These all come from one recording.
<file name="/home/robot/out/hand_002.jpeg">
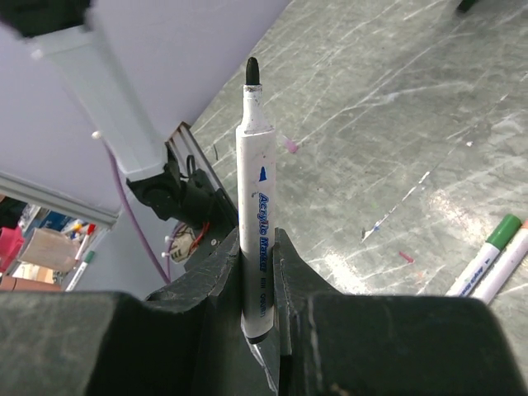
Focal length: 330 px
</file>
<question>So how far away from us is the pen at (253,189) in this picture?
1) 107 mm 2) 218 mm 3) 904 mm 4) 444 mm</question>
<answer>1</answer>
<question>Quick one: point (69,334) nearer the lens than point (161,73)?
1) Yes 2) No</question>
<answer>1</answer>
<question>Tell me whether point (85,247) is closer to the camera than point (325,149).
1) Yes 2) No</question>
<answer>2</answer>
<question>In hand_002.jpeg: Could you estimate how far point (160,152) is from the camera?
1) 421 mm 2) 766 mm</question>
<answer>1</answer>
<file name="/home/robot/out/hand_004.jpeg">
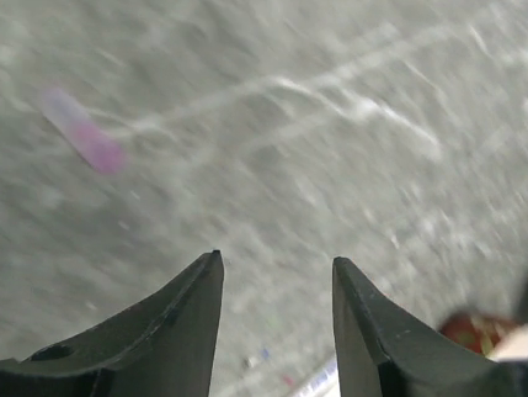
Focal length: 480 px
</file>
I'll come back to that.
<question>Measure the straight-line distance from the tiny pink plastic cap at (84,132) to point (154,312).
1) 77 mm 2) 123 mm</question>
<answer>2</answer>
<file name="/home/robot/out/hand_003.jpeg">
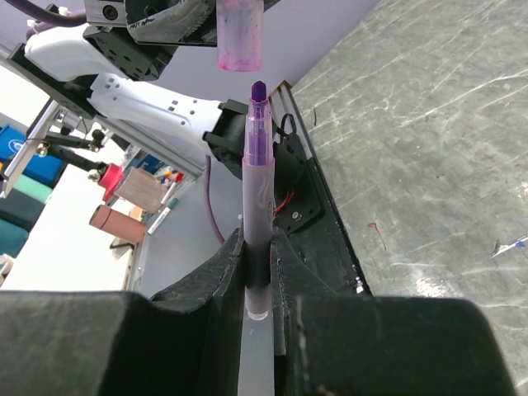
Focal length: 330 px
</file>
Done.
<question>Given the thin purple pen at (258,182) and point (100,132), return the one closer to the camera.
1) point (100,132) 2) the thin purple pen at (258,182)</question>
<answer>2</answer>
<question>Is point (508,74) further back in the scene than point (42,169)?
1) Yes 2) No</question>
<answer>2</answer>
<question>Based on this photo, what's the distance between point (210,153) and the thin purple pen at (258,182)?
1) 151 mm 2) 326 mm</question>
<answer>2</answer>
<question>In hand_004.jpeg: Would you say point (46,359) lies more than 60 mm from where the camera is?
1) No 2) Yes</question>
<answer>2</answer>
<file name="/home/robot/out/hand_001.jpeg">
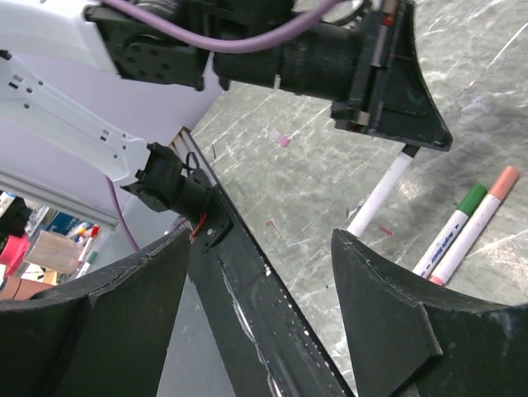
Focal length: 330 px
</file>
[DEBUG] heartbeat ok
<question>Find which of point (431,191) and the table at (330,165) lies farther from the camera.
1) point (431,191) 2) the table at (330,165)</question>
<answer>2</answer>
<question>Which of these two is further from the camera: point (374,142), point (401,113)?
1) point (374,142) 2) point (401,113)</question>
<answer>1</answer>
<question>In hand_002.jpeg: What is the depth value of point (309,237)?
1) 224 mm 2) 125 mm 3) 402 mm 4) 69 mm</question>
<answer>3</answer>
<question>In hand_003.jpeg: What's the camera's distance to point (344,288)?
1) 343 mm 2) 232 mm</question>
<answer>1</answer>
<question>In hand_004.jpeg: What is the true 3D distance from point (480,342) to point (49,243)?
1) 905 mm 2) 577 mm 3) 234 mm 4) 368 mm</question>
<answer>4</answer>
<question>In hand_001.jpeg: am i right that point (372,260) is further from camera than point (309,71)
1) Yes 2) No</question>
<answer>2</answer>
